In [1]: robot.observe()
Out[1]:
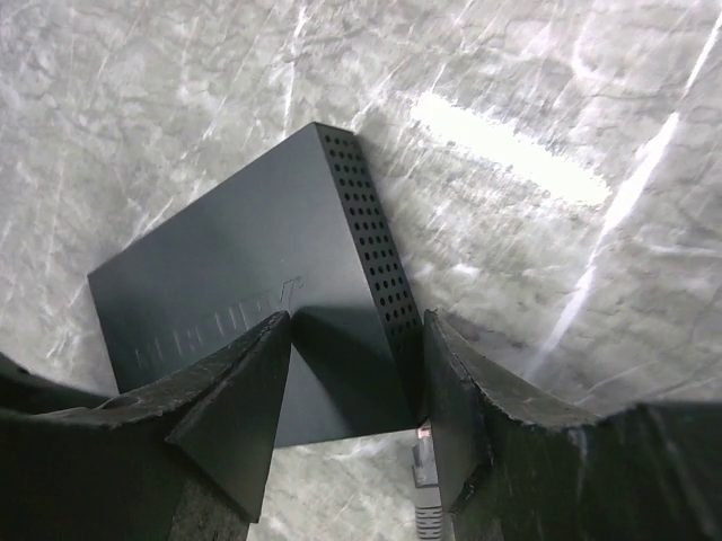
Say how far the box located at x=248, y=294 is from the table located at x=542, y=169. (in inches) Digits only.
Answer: 4.2
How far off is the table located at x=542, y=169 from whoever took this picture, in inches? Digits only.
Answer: 5.1
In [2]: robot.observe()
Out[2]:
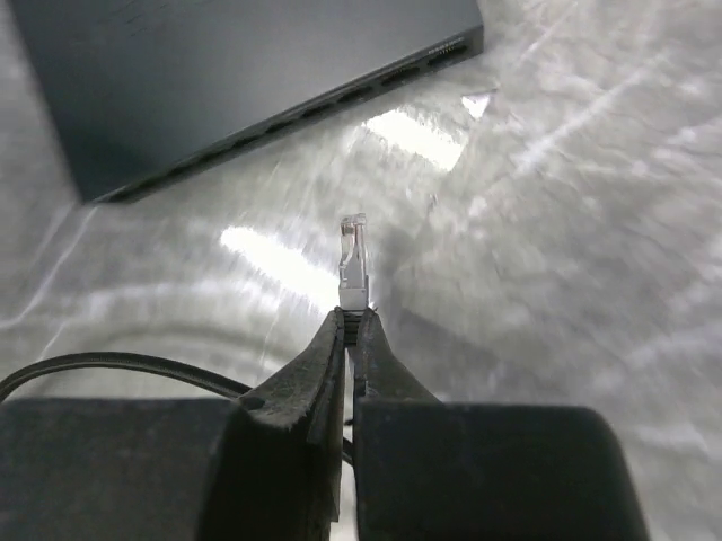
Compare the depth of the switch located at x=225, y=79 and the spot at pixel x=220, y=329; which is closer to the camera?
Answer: switch located at x=225, y=79
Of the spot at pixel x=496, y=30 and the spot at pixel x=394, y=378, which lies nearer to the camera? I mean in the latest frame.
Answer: spot at pixel x=394, y=378
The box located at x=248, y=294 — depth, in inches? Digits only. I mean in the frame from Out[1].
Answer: 6.3
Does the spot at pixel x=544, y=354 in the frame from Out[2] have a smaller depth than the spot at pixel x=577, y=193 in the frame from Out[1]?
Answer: No.
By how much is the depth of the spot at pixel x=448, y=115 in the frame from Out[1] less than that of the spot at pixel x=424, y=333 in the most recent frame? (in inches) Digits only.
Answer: 1.1
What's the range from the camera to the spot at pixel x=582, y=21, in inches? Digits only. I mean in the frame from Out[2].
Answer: 5.6
